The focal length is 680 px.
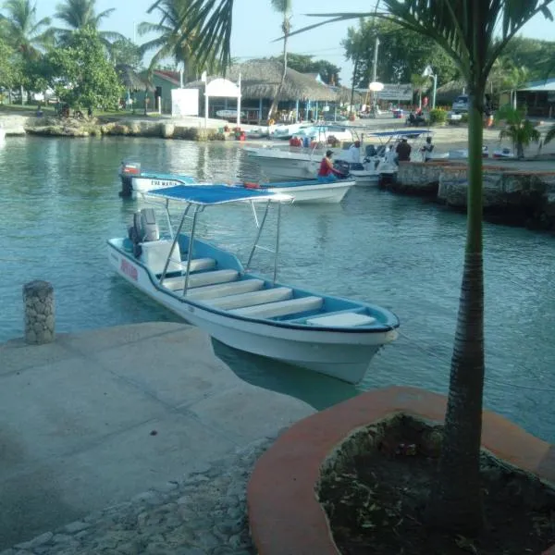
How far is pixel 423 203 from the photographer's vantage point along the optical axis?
89.1ft

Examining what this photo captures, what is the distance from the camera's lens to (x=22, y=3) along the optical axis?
59.3 m

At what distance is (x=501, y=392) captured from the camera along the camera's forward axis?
9453 mm

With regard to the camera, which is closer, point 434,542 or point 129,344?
point 434,542

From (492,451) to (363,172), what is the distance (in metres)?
25.9

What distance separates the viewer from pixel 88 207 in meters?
23.3

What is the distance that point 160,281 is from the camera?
1139cm

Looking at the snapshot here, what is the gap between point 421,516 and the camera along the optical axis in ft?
14.4

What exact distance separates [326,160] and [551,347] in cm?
1587

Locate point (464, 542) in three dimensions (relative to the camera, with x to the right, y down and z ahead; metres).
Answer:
(1.12, 1.58, 4.07)

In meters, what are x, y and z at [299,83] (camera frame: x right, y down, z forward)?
(1.89, -16.86, 59.28)

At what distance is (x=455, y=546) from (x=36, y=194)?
23881mm

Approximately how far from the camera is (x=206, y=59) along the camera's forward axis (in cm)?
407

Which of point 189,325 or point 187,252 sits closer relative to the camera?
point 189,325

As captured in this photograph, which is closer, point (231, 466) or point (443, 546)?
point (443, 546)

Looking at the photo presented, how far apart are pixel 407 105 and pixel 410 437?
7233 centimetres

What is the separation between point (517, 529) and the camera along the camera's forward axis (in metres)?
4.24

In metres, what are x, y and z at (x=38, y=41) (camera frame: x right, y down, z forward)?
(-21.06, -20.81, 60.00)

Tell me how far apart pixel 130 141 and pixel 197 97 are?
14.4 meters

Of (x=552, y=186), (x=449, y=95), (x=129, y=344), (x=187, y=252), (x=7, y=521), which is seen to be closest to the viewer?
(x=7, y=521)

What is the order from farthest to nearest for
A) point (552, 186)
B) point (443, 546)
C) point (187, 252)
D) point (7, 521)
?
1. point (552, 186)
2. point (187, 252)
3. point (7, 521)
4. point (443, 546)

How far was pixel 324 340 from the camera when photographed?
8.85m

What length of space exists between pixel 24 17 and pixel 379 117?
107 ft
